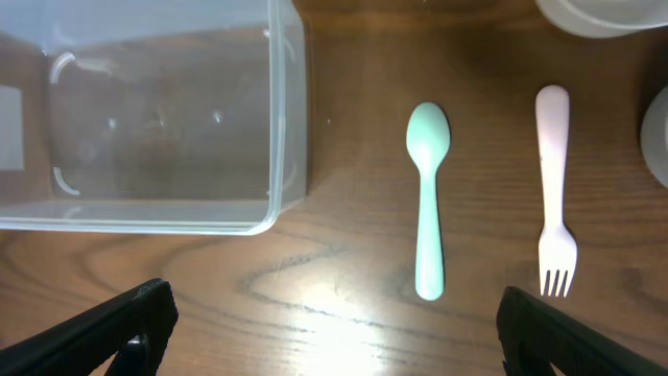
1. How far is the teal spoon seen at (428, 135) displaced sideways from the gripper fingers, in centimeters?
right: 7.5
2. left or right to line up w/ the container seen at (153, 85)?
left
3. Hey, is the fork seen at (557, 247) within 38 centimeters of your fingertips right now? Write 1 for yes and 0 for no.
1
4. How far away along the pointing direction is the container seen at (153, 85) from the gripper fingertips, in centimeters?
26.5
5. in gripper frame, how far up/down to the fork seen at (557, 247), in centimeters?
down: 7.4
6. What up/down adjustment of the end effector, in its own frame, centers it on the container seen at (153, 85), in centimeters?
up: 2.5
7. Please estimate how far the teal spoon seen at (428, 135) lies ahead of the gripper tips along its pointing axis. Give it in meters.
0.186
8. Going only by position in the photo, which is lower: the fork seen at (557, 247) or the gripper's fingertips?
the gripper's fingertips
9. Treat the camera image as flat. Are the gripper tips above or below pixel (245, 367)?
above
